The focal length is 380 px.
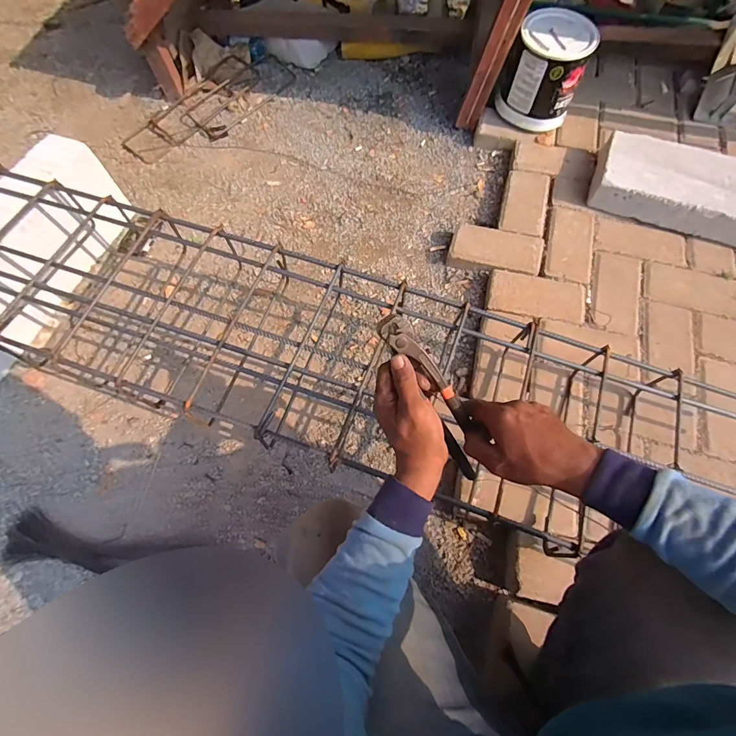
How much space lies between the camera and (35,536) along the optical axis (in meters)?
0.692

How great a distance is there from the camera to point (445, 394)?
1.336 feet

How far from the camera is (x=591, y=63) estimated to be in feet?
3.618

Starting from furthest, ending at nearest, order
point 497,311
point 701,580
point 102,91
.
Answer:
point 102,91 > point 497,311 > point 701,580

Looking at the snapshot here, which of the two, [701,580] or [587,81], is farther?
[587,81]

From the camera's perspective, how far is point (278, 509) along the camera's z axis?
72.1 cm

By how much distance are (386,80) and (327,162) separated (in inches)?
14.91

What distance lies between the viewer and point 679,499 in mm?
305

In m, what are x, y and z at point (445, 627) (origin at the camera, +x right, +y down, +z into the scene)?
(0.094, 0.316, 0.458)

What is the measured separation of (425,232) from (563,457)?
743 millimetres

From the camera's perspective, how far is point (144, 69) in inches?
47.19

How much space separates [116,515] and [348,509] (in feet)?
1.680

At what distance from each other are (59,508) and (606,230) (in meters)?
1.305

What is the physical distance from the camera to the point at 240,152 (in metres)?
1.090

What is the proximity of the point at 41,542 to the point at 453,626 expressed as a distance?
0.760m

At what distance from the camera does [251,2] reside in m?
1.290

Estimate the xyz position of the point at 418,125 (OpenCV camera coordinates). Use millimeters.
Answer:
(148, -707, 1095)

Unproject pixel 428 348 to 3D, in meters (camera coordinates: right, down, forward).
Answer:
(0.136, -0.044, 0.843)

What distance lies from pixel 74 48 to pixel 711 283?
6.557 ft

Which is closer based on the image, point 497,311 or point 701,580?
point 701,580

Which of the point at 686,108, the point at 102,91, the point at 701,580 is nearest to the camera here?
the point at 701,580

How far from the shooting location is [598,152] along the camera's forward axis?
0.972 m

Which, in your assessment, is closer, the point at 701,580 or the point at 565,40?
the point at 701,580
